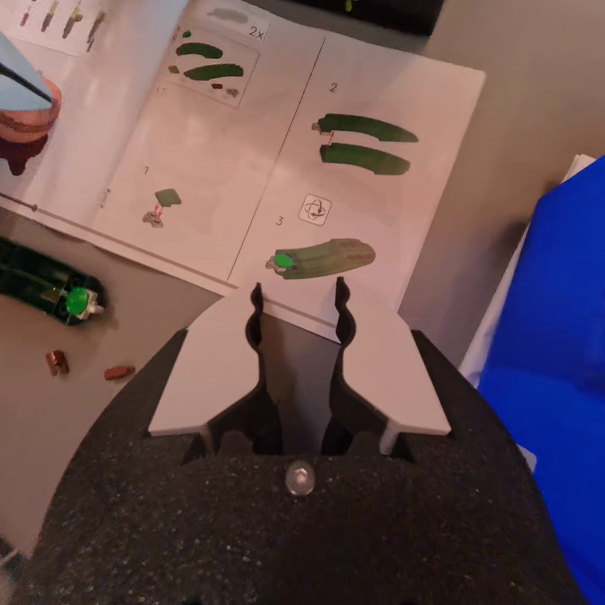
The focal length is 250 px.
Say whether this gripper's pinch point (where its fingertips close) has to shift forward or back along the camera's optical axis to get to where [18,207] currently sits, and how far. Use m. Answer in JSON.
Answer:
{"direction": "forward", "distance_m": 0.025}

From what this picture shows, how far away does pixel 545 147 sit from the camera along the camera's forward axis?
139mm

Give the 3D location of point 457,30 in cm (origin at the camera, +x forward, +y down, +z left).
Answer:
(14.9, -16.0, -9.1)

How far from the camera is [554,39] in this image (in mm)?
143

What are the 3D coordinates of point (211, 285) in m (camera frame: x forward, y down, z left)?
(0.153, -0.011, 0.054)

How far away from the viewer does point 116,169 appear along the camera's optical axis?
0.163 metres

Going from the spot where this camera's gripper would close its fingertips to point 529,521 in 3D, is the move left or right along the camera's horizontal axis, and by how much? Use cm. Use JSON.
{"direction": "right", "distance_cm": 4.4}

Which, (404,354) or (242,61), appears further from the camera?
(242,61)

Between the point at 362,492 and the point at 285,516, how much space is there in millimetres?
14

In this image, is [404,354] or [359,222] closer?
[404,354]

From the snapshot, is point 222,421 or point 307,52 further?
point 307,52

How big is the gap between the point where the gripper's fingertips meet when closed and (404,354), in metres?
0.075

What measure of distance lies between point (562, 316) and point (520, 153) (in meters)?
0.106

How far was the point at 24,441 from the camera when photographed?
15.7 cm

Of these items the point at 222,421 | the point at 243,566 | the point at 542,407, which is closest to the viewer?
the point at 243,566

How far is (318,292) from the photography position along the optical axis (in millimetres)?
146

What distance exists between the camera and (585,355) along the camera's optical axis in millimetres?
75

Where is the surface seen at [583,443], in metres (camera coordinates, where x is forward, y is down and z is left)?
(0.068, 0.038, -0.075)

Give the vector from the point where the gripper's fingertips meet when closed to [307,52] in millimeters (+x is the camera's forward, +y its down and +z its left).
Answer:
(14, -145, -4)

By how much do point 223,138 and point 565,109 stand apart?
0.195 meters

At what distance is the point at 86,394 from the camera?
155mm

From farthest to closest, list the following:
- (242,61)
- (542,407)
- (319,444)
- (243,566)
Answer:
(242,61) > (319,444) > (542,407) > (243,566)

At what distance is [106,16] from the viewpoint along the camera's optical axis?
172mm

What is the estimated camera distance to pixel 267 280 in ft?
0.490

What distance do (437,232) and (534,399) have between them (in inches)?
3.56

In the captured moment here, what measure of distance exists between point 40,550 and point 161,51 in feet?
0.801

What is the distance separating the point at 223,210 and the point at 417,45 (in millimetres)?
151
